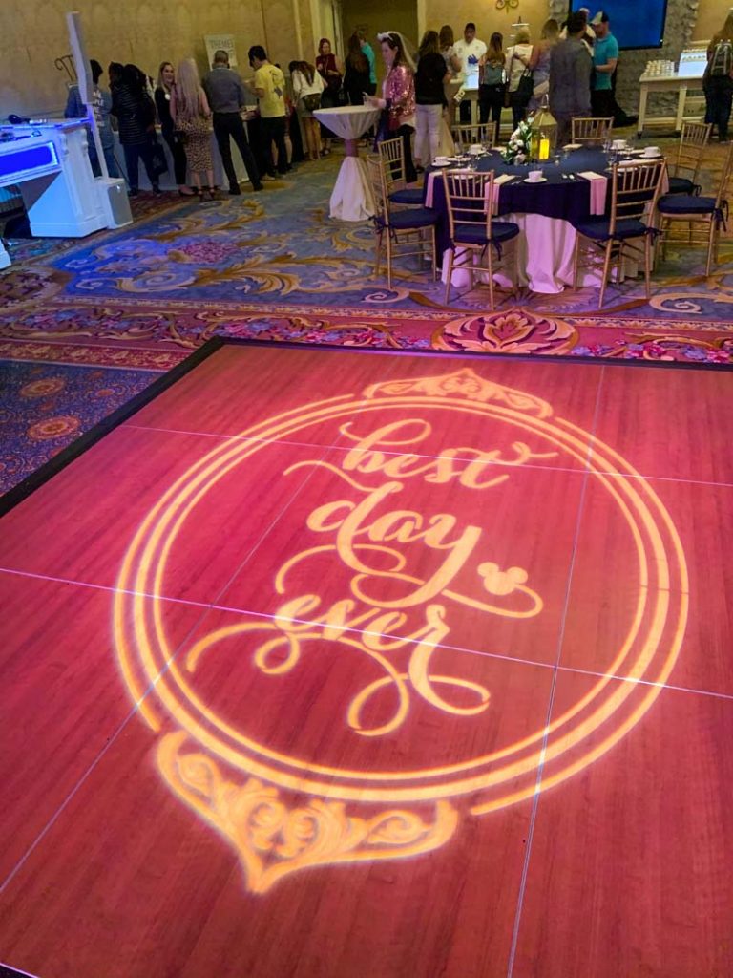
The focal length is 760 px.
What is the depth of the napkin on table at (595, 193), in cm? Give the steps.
Opposite edges: (590, 171), (602, 215)
Real size ≈ 29.1 cm
Apparent size = √((602 − 590)² + (215 − 171)²) = 46 px
Depth = focal length × real size ÷ apparent size = 760 × 29.1 ÷ 46 = 480.8 cm
